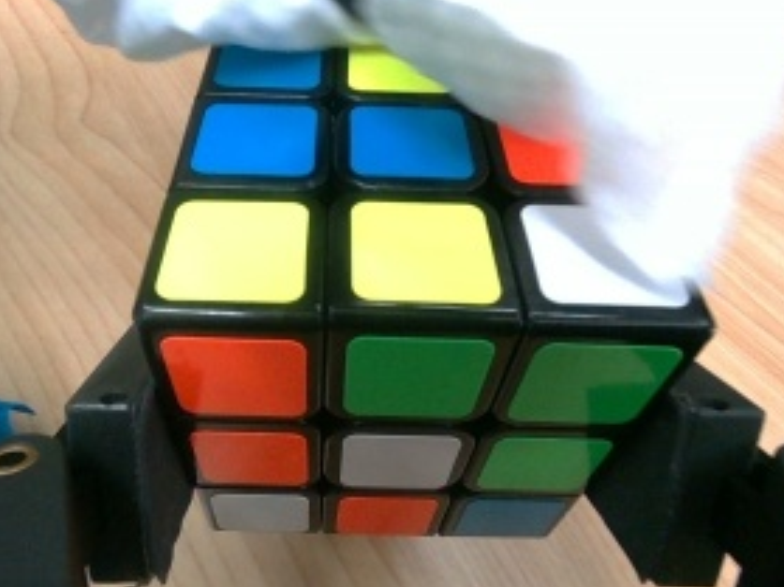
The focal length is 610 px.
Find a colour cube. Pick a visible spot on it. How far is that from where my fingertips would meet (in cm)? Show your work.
Where the fingertips would meet: pixel (367, 352), depth ≈ 11.2 cm
Colour cube: pixel (414, 360), depth ≈ 5.7 cm
Ahead = object depth - fingertip depth = 5.7 - 11.2 = -5.5 cm
Right of the fingertips ≈ 0.0 cm
Down from the fingertips ≈ -0.2 cm
Total distance = √(ahead² + right² + down²) = √((-5.5)² + 0.0² + (-0.2)²) = 5.5 cm
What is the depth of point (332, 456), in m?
0.071
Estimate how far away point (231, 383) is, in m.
0.060
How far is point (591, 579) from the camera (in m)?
0.144
